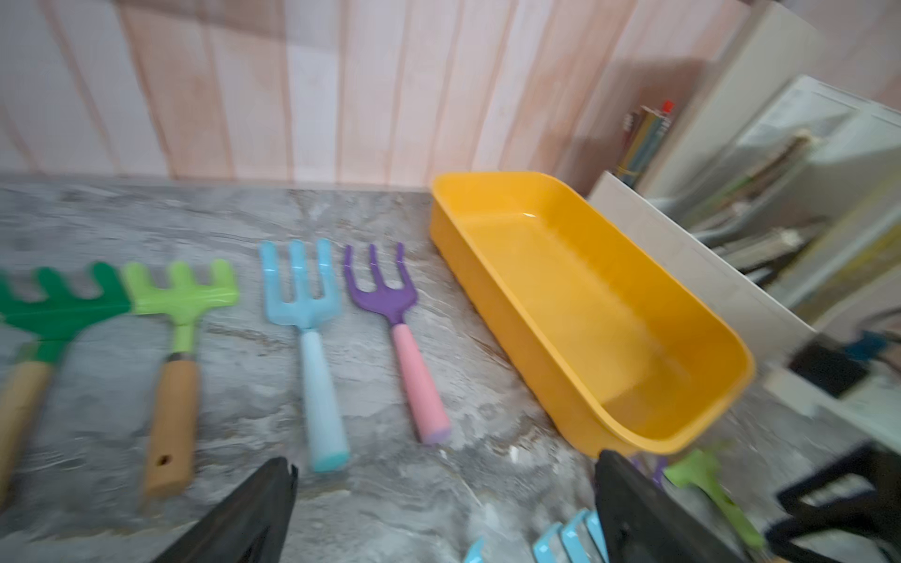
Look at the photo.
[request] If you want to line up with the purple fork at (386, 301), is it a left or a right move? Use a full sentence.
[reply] To reach the purple fork at (386, 301), the hand has to go left.
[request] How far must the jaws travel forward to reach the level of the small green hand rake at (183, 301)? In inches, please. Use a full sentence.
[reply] The approach-axis offset between the TCP and the small green hand rake at (183, 301) is 6.6in.
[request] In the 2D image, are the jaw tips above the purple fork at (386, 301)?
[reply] No.
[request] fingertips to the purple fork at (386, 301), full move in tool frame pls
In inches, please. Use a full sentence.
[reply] In the end effector's own frame, reaching the purple fork at (386, 301) takes a move of 2.3in left, 2.8in down and 8.8in forward.
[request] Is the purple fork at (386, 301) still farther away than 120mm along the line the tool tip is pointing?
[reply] Yes.
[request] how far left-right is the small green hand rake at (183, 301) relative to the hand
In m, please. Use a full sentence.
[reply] The lateral move that lines the hand up with the small green hand rake at (183, 301) is 0.216m left.
